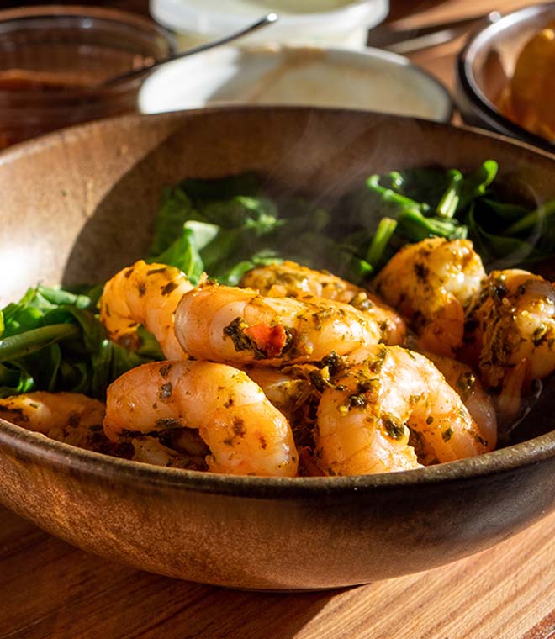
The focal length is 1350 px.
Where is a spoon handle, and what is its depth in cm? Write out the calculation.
Pixel: (193, 50)
Edges: (103, 84), (276, 18)
Apparent size = sqrt((276 - 103)^2 + (84 - 18)^2) = 185 px
True size ≈ 7.6 cm
Distance from the camera = focal length * true size / apparent size = 1350 * 7.6 / 185 = 55.5 cm
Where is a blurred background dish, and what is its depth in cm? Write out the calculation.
Pixel: (298, 81)
Edges: (149, 78), (446, 91)
Apparent size = sqrt((446 - 149)^2 + (91 - 78)^2) = 297 px
True size ≈ 12.9 cm
Distance from the camera = focal length * true size / apparent size = 1350 * 12.9 / 297 = 58.6 cm
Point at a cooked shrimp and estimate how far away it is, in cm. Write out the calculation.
Pixel: (267, 326)
Edges: (175, 321), (380, 333)
Apparent size = sqrt((380 - 175)^2 + (333 - 321)^2) = 205 px
True size ≈ 5.8 cm
Distance from the camera = focal length * true size / apparent size = 1350 * 5.8 / 205 = 38.2 cm
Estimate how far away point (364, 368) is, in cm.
37.4
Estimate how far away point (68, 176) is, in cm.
47.0
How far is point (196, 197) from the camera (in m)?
0.491
